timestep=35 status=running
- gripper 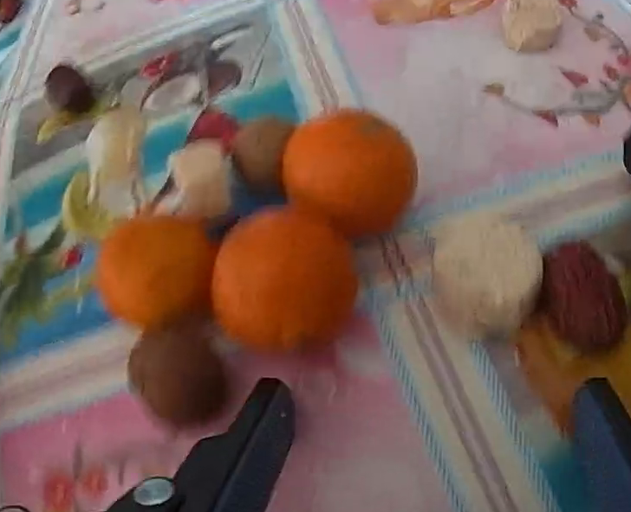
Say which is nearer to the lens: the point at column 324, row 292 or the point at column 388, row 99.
The point at column 324, row 292.
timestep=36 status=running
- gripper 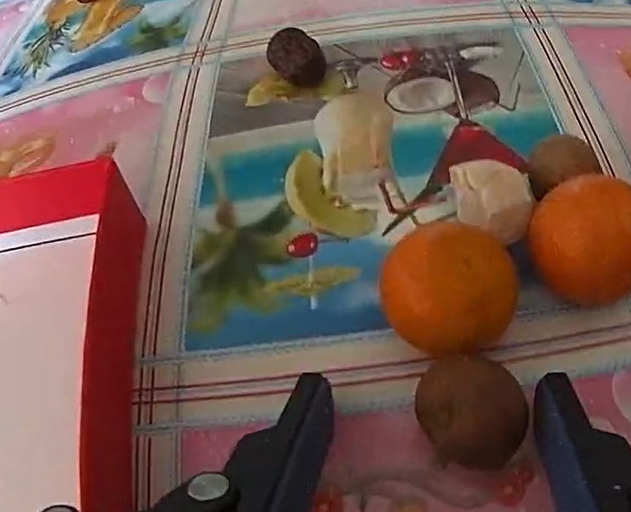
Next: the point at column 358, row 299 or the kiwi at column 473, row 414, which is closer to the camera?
The kiwi at column 473, row 414.
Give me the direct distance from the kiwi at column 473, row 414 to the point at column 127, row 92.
190 millimeters.
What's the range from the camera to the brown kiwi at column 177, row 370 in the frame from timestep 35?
117 millimeters.
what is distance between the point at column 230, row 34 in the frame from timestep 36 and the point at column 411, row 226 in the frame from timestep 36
134 millimeters.
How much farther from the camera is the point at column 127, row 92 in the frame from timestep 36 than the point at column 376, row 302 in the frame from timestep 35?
77 millimeters.
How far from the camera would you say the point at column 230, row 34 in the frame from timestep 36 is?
225 millimeters.
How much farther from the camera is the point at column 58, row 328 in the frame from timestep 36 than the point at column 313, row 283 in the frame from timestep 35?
35 millimeters.
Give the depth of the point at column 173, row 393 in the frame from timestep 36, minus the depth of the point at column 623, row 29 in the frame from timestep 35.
-40 millimeters.
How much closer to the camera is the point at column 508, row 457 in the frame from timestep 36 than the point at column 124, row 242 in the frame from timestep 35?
26 millimeters.
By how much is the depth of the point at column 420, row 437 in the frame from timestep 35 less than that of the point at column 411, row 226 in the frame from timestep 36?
36 millimeters.
